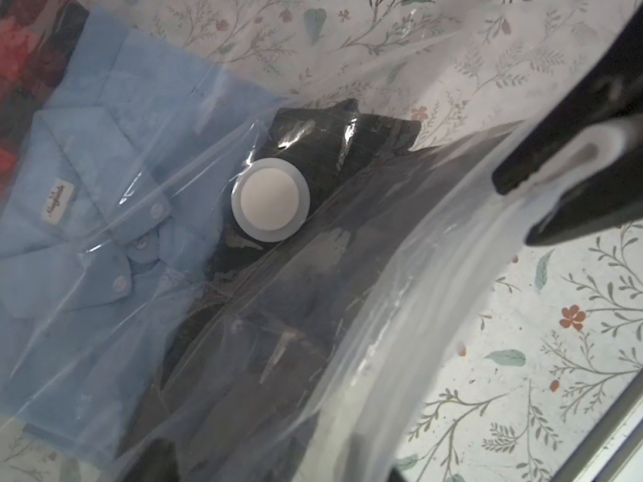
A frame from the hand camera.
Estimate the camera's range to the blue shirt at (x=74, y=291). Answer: That's 31.0 cm.
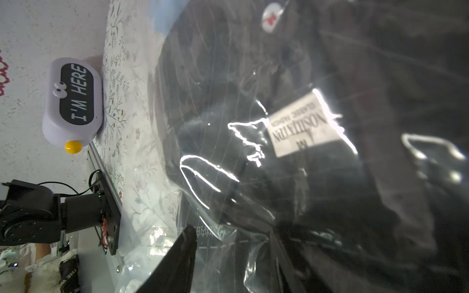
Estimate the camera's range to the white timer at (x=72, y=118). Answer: That's 37.8 cm.
